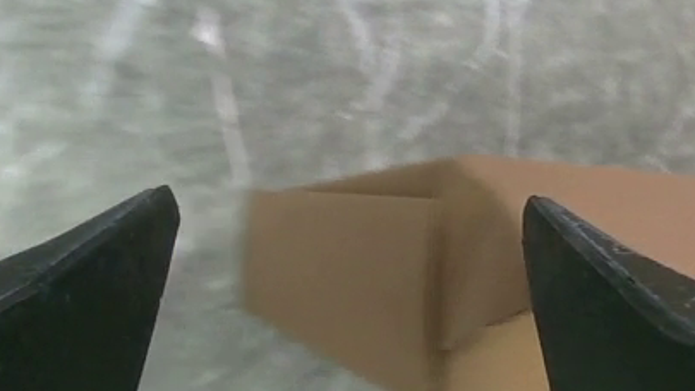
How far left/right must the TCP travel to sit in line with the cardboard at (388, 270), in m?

right by 0.011 m

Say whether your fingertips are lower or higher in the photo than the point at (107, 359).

higher

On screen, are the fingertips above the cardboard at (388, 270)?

yes

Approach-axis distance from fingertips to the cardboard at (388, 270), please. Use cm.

roughly 2.3 cm

